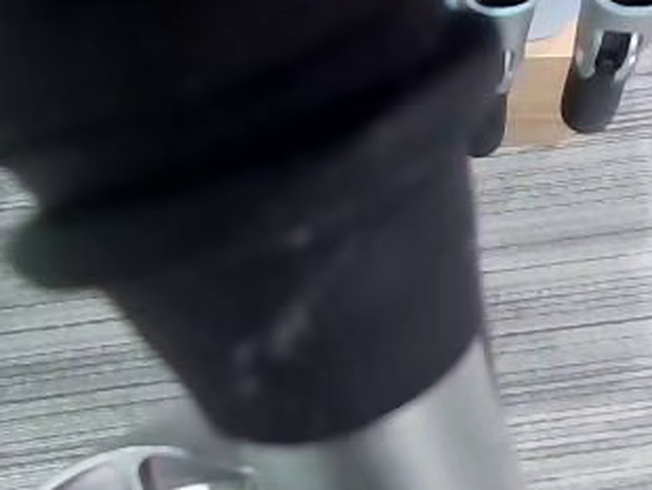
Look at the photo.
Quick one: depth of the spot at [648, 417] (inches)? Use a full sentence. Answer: The spot at [648, 417] appears at a camera distance of 22.3 in.
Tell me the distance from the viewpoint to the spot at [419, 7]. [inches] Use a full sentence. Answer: The estimated depth of the spot at [419, 7] from the camera is 3.3 in.
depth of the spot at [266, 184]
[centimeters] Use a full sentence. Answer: The z-distance from the camera to the spot at [266, 184] is 8.2 cm.
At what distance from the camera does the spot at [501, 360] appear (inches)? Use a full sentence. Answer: From the viewpoint of this photo, the spot at [501, 360] is 23.1 in away.
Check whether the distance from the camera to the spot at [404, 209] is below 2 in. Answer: No
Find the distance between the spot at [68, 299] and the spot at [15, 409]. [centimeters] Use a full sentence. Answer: The distance of the spot at [68, 299] from the spot at [15, 409] is about 10.1 cm.
